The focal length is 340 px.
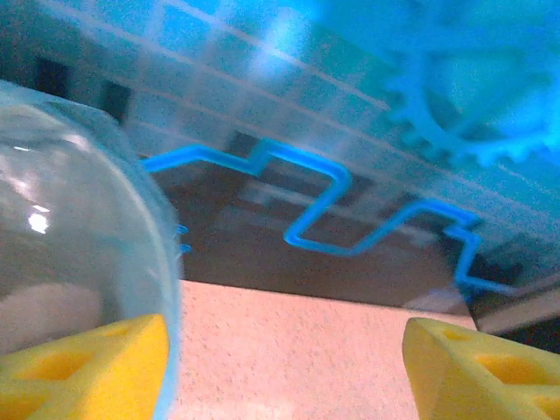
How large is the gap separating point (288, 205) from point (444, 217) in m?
0.220

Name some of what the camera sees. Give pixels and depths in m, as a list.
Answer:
- big gear graphic (464, 115): 0.317 m

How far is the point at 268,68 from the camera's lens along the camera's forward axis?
259mm

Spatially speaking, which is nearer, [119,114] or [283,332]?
[119,114]

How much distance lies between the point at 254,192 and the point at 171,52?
169 millimetres

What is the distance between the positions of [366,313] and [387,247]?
0.218m

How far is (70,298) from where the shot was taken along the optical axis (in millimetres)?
191

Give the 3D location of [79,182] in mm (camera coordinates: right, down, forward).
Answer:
(-112, -15, 188)

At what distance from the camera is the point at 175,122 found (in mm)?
289

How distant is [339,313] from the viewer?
63.0 centimetres

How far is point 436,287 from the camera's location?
654mm

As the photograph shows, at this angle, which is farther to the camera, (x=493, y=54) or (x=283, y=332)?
(x=283, y=332)

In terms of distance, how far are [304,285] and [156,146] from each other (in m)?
0.363

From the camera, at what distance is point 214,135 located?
0.999 feet

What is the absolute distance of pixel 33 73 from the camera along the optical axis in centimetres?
24.0

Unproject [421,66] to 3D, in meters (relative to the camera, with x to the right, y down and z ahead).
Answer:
(0.114, -0.115, 0.272)

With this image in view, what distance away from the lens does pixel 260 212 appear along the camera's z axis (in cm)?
40.3

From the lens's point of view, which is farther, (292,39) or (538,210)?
(538,210)
